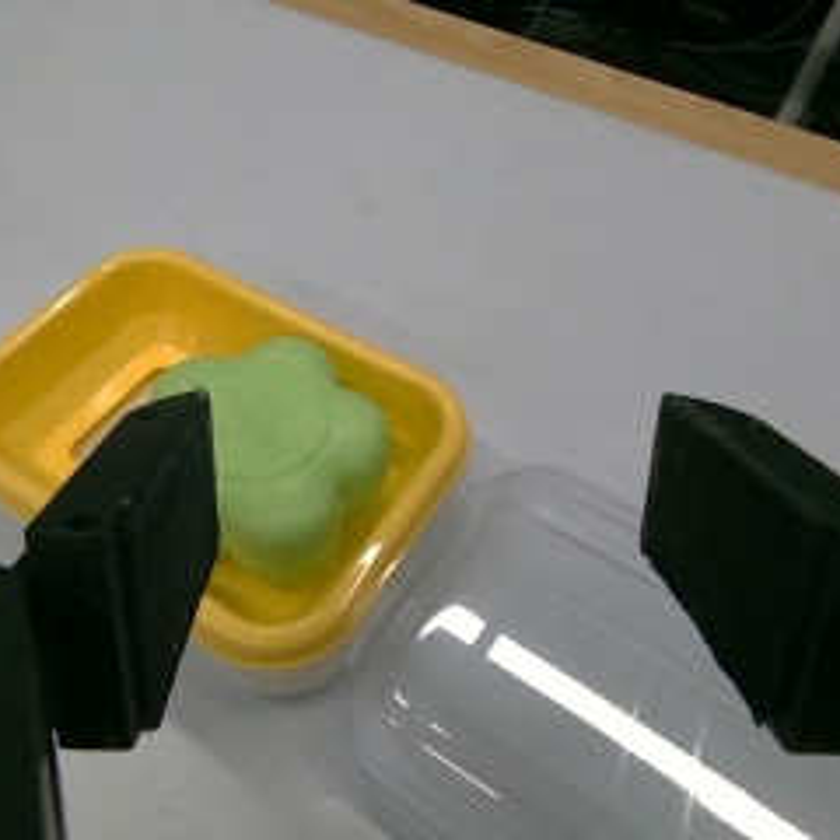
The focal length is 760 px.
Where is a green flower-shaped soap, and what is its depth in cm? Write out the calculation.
Location: (281, 456)
Edges: (245, 355), (335, 553)
Size in the image = √((335 − 245)² + (553 − 355)²) = 217 px
Real size ≈ 5.7 cm
Depth = focal length × real size / size in the image = 760 × 5.7 / 217 = 20.0 cm
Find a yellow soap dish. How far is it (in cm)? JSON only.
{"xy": [19, 411], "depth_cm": 22.1}
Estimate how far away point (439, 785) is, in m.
0.180
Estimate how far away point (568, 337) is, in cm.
26.9
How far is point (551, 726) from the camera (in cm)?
18.9
